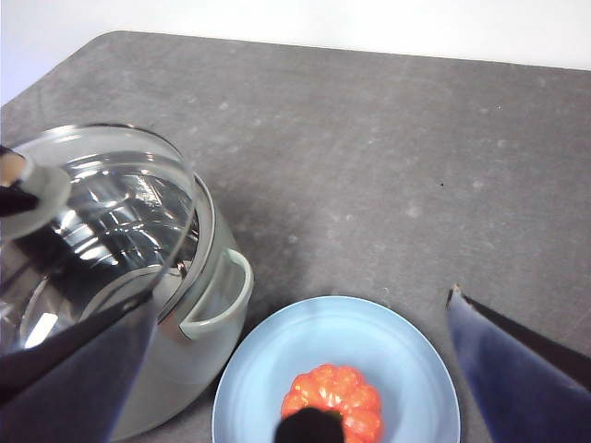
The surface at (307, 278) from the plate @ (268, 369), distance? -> 4.1 inches
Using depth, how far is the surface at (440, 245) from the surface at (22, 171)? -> 15.2 inches
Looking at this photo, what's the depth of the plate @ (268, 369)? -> 15.2 inches
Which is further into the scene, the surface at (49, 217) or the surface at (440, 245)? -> The surface at (440, 245)
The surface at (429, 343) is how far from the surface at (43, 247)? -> 14.9 inches
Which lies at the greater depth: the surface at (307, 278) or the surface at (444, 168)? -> The surface at (444, 168)
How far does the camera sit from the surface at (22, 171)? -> 11.7 inches
